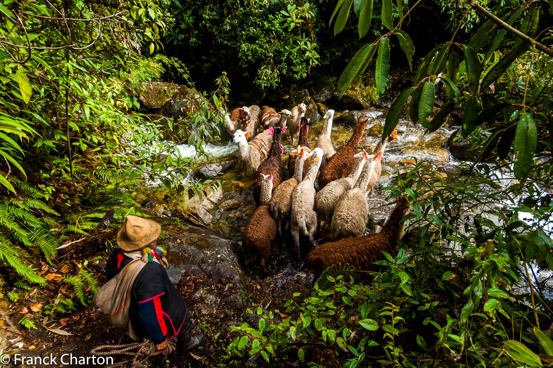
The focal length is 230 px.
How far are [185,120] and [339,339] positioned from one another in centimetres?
333

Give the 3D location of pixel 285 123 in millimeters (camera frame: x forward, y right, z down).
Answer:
(9328, 384, -2436)

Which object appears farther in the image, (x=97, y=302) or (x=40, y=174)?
(x=40, y=174)

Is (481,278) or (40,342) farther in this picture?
(40,342)

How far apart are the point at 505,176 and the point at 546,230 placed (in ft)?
18.3

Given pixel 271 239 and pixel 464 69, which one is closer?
pixel 464 69

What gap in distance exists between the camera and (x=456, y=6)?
154 cm

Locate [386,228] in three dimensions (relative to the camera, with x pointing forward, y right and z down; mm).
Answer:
(3611, 1737, 696)

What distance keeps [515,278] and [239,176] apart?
6.64m

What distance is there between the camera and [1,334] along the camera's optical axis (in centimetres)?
231

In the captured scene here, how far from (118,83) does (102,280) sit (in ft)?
9.80

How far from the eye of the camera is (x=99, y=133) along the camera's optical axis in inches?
143

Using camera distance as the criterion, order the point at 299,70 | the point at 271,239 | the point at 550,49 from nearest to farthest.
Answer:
the point at 550,49
the point at 271,239
the point at 299,70

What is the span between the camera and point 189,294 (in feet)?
10.8

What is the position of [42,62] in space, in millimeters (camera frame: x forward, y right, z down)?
(2289, -2338, -1209)

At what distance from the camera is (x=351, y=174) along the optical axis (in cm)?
554

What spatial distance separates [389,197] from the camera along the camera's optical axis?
1.83m

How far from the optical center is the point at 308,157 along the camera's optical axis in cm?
577

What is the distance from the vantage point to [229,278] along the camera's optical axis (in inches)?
145

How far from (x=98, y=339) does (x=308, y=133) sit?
8.78 meters

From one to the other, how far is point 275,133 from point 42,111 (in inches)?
201

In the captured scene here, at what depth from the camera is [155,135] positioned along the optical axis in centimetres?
376

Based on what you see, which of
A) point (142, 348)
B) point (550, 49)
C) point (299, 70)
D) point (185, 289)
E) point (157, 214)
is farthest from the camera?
point (299, 70)
